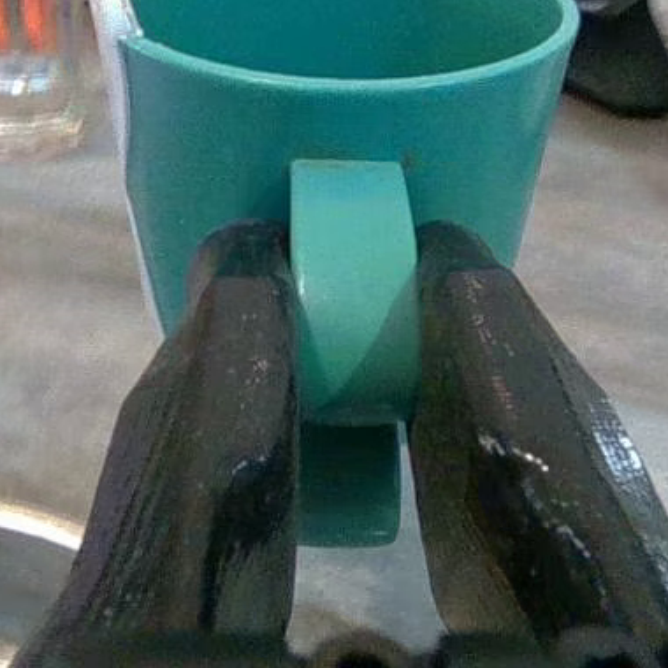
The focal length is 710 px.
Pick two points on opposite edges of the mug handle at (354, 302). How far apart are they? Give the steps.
Physical size ≈ 4.9 cm
Edges: (350, 162), (363, 543)
Size in the image = √((363 - 350)² + (543 - 162)²) = 381 px
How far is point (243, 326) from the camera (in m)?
0.07
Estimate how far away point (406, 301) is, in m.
0.08
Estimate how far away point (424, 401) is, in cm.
7.4
